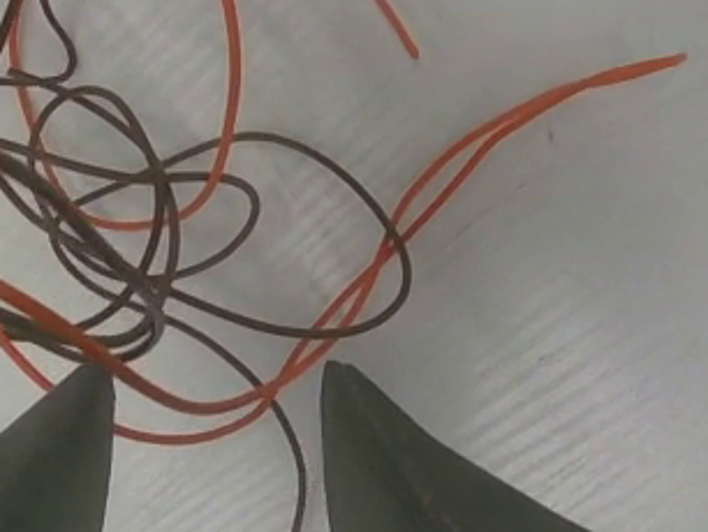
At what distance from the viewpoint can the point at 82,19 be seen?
0.214 meters

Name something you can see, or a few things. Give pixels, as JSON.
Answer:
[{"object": "brown cable", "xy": [89, 209]}]

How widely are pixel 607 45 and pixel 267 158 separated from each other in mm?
78

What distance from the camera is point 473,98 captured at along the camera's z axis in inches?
8.21

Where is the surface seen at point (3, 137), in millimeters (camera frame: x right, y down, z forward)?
(-87, -32, 215)

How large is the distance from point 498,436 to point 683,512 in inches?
1.65

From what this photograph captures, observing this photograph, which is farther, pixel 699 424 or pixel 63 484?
pixel 699 424

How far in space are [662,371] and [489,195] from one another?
5.3 centimetres

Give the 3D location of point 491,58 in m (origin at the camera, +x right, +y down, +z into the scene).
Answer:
(0.030, -0.046, 0.208)

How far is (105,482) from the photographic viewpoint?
5.85 inches

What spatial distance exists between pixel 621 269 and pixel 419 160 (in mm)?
50

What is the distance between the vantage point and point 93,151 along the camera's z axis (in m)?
0.213

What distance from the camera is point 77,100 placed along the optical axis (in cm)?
21.3

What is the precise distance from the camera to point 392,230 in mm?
209

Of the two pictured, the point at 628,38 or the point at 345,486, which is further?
the point at 628,38

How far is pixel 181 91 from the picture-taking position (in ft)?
0.696

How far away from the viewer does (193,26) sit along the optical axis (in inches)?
8.35

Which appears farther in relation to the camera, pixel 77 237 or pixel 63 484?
pixel 77 237
